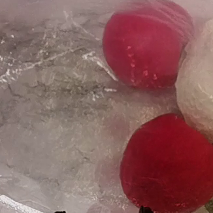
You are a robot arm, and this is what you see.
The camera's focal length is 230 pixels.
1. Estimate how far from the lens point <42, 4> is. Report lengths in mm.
258
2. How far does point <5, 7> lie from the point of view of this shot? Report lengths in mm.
269
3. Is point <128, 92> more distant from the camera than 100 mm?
Yes.
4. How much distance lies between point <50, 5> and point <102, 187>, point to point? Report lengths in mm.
219
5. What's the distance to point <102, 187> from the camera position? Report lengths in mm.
202
